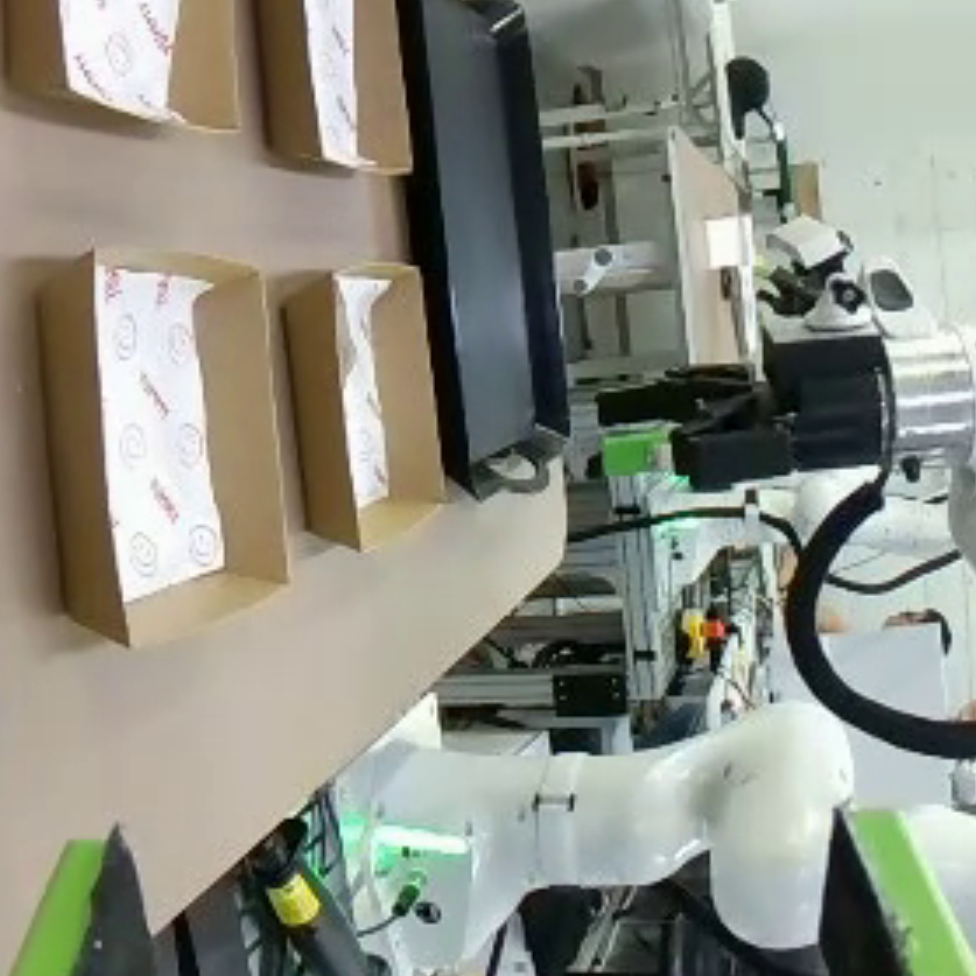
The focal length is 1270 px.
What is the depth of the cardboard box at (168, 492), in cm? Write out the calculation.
Real size ≈ 15.6 cm
Endpoints: (147, 252), (181, 635)
Size in the image = √((181 − 147)² + (635 − 252)²) = 385 px
Distance from the camera = focal length × real size ÷ size in the image = 1270 × 15.6 ÷ 385 = 51.5 cm
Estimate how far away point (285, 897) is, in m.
0.82
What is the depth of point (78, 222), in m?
0.46
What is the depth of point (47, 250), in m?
0.44
